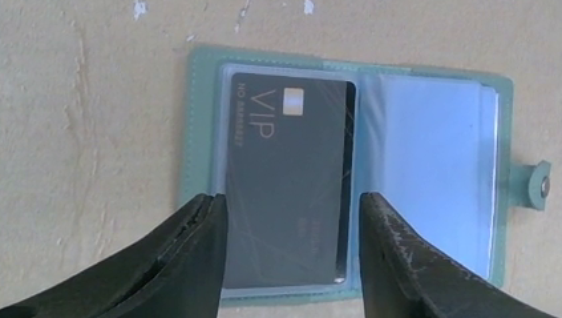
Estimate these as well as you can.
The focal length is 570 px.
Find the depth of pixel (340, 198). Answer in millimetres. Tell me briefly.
About 242 millimeters from the camera.
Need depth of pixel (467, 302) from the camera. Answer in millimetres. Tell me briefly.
The camera is 79 millimeters from pixel (467, 302).
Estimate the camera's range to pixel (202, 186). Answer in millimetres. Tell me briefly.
Pixel (202, 186) sits about 232 millimeters away.
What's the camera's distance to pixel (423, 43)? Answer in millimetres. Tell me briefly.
263 millimeters.
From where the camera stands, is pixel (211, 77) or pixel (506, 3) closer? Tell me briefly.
The nearer one is pixel (211, 77).
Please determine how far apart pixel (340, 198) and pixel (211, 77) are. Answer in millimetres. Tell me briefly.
I get 73 millimeters.
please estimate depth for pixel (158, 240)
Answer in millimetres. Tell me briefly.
Maybe 108 millimeters.
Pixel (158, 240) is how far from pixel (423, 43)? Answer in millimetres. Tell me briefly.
192 millimeters
